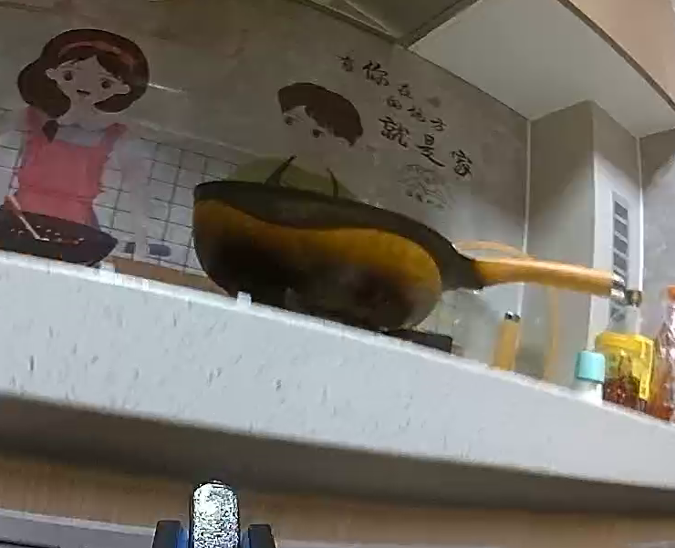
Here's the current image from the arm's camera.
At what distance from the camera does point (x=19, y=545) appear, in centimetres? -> 19.3
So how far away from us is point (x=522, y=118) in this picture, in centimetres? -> 125.9
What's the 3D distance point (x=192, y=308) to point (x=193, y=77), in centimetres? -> 75.1
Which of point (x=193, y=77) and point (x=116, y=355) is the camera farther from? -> point (x=193, y=77)
